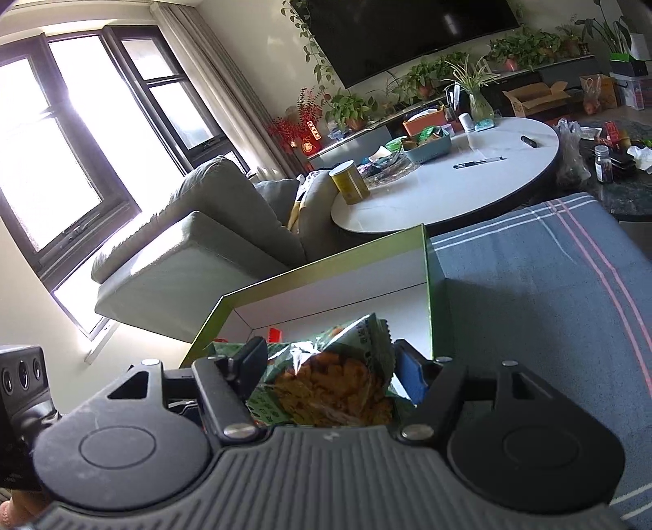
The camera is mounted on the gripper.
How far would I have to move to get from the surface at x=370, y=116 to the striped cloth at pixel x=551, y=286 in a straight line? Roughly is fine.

Just about 88 in.

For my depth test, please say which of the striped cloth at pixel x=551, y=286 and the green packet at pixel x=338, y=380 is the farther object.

The striped cloth is further away.

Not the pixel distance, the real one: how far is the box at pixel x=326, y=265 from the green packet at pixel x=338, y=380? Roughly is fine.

I'd say 8 in.

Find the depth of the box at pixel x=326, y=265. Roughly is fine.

I'd say 13 in.

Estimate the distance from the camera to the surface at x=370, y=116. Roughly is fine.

It's 82 in away.

